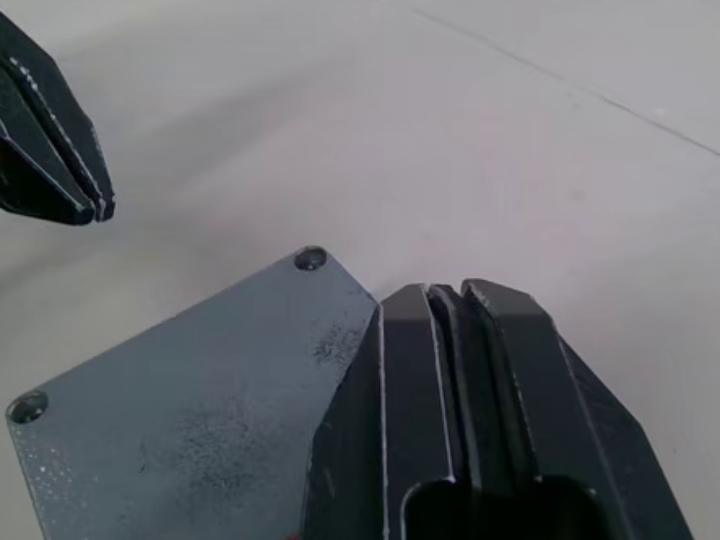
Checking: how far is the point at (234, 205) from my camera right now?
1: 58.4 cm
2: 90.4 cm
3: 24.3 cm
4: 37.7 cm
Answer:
3
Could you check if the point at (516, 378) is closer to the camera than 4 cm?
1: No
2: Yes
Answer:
1
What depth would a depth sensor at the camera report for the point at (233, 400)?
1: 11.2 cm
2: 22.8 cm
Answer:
1
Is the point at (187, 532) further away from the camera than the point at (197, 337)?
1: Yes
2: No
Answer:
2
